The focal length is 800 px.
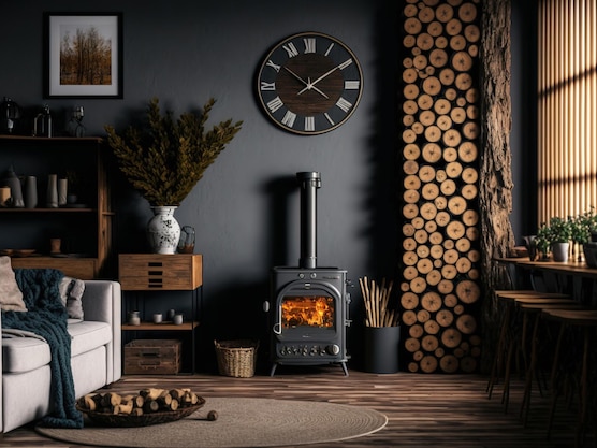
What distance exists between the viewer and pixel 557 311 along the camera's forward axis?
386cm

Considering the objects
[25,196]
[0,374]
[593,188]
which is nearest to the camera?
[0,374]

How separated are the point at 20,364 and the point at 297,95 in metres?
3.11

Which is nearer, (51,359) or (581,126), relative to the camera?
(51,359)

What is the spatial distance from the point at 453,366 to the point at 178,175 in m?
2.44

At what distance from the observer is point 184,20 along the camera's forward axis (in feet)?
20.2

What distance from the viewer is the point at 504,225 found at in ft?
19.2

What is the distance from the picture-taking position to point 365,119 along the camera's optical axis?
20.2 ft

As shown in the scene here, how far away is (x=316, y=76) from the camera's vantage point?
20.1 feet

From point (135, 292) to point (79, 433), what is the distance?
2212 millimetres

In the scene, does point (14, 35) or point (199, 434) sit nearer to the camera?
point (199, 434)

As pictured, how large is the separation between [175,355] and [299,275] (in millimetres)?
1059

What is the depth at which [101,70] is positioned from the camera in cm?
613

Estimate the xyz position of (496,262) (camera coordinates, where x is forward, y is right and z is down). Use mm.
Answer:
(5790, 1443, 282)

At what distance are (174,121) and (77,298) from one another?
5.62ft

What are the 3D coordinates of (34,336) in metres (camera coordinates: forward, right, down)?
(4.11, -1.35, 0.58)

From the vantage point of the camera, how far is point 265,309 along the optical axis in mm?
5621

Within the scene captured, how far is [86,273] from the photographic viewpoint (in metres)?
5.70

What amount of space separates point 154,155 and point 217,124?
605 millimetres

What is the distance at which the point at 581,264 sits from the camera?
4487 mm

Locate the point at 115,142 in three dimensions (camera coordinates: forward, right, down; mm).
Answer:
(5690, -1302, -580)

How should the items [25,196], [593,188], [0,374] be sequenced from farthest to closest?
1. [25,196]
2. [593,188]
3. [0,374]

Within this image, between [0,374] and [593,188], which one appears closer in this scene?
[0,374]
